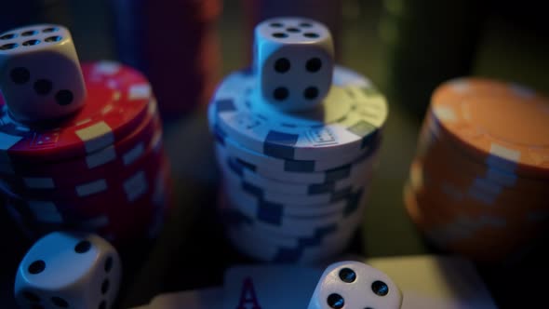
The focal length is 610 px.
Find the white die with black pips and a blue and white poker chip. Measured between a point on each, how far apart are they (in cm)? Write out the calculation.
White die with black pips: at (293, 62), depth ≈ 12.9 cm
Blue and white poker chip: at (305, 127), depth ≈ 13.0 cm
Offset in the image plane ≈ 1.4 cm
Depth offset = 13.0 − 12.9 = 0.1 cm
Total distance = √(offset in the image plane² + depth offset²) = √(1.4² + 0.1²) = 1.4 cm
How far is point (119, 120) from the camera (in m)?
0.13
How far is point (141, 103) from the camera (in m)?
0.14
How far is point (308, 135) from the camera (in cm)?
12.8
